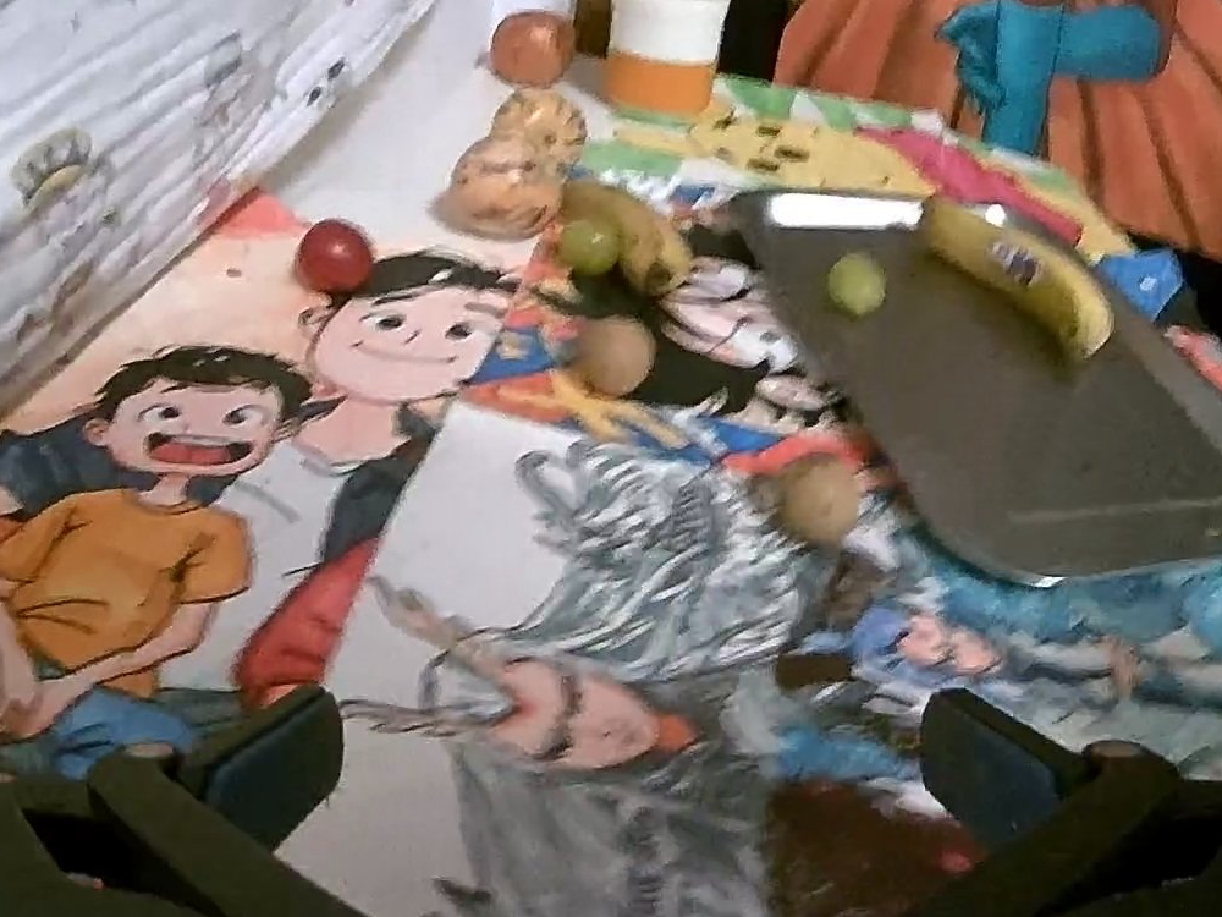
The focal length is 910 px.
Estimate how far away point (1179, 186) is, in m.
0.870
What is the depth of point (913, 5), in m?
0.813
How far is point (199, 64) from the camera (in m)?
0.274
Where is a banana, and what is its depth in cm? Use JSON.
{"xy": [1019, 276], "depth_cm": 42.0}
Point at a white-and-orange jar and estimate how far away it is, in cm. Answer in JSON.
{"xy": [670, 37], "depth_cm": 57.6}
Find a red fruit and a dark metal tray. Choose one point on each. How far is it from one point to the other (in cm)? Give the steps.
Red fruit: pixel (334, 256), depth ≈ 34.5 cm
Dark metal tray: pixel (1088, 461), depth ≈ 32.9 cm
Gap across the image ≈ 31.2 cm
Depth gap = 34.5 − 32.9 = 1.6 cm
Straight-line distance = √(gap across the image² + depth gap²) = √(31.2² + 1.6²) = 31.2 cm
